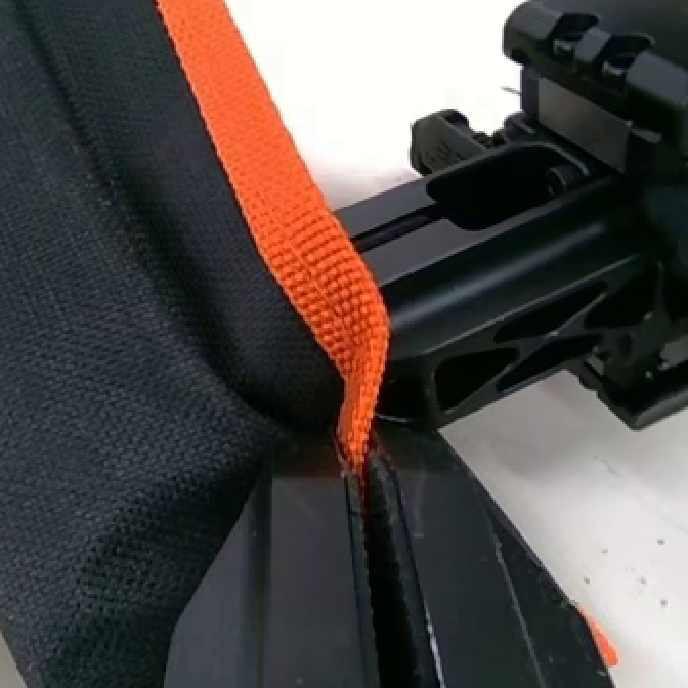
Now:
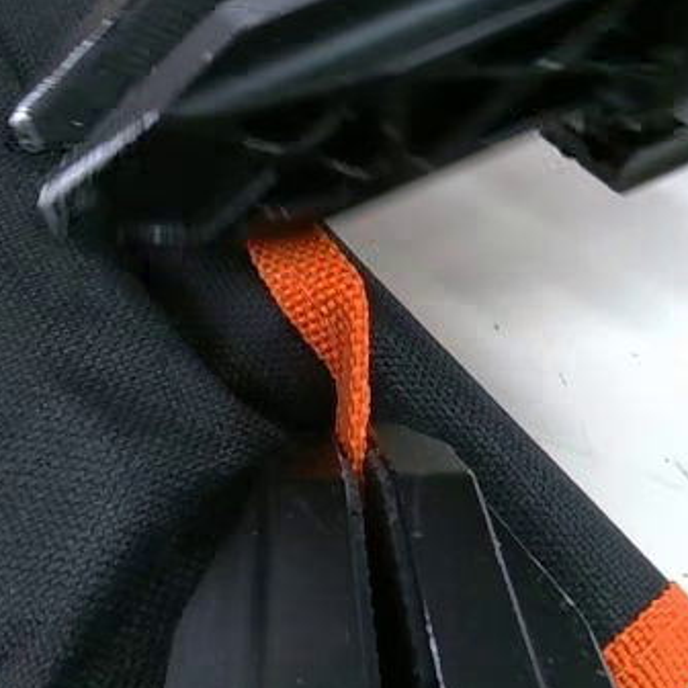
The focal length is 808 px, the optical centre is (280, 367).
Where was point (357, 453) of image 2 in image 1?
on the gripper
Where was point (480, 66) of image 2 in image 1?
moved
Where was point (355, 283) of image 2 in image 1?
moved
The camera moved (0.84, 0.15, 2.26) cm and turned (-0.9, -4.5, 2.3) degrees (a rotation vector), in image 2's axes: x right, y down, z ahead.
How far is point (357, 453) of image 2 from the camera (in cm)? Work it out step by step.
Same point in image 1: it moves with the camera, so can't triangulate
Depth by eye ≈ 8.4 cm
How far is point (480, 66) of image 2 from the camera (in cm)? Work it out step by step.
Same point in image 1: it moved, so can't triangulate
Depth by eye ≈ 8.2 cm
